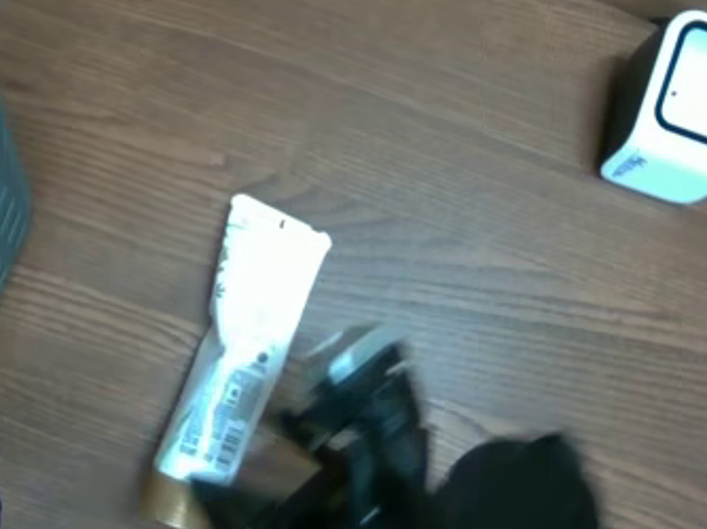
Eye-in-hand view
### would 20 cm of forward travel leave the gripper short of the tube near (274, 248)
Yes.

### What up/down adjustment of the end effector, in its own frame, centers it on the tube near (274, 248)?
It's 13.8 cm down in the gripper's frame.

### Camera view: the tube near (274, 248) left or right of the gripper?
Left, judging by the image.

